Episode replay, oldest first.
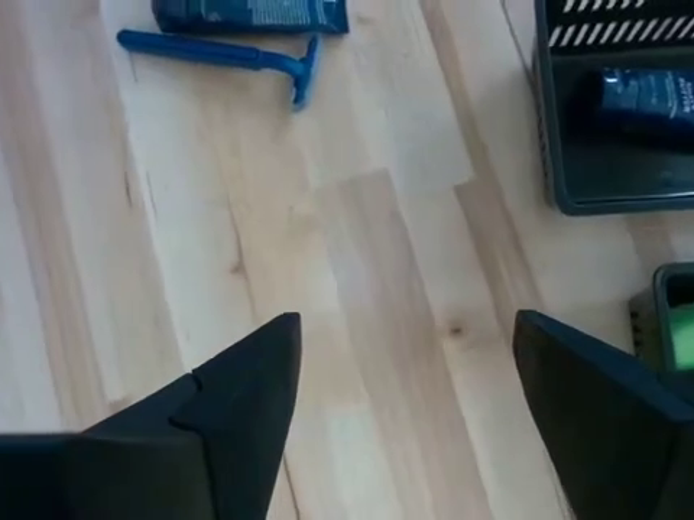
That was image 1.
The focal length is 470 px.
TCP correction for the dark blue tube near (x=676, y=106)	13.7cm to the right / 4.7cm up
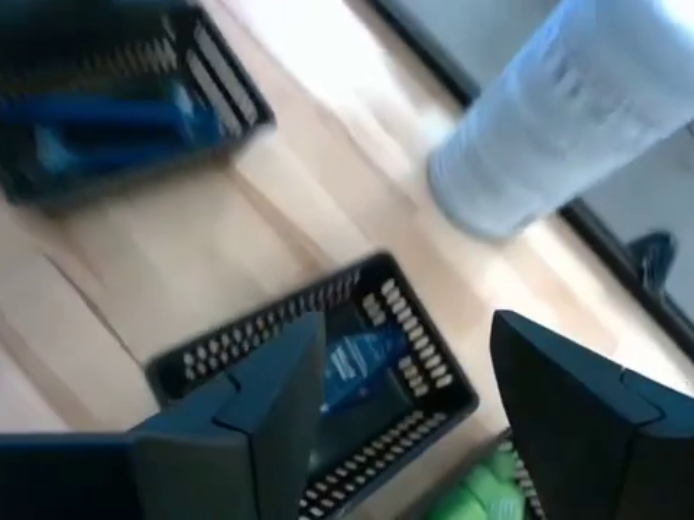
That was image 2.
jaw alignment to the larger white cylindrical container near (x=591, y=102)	11.3cm to the right / 4.7cm up
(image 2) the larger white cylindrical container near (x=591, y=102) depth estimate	26.8cm
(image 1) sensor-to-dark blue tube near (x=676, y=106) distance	22.9cm
